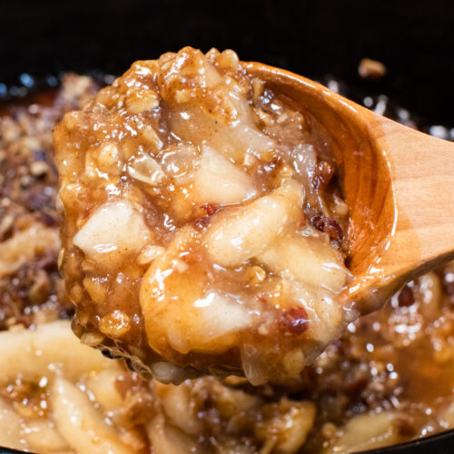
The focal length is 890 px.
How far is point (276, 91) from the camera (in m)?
0.240
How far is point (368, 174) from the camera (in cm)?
23.4
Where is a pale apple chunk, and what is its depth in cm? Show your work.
Position in the image: (187, 306)
Opposite edges: (152, 262), (222, 350)
Size in pixels = sqrt((222 - 152)**2 + (350 - 262)**2) = 112 px
Physical size ~ 2.6 cm
Distance = focal length * physical size / size in pixels = 890 * 2.6 / 112 = 20.7 cm
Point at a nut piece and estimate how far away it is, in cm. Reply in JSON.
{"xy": [141, 101], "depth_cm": 22.2}
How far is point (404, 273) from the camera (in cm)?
22.1
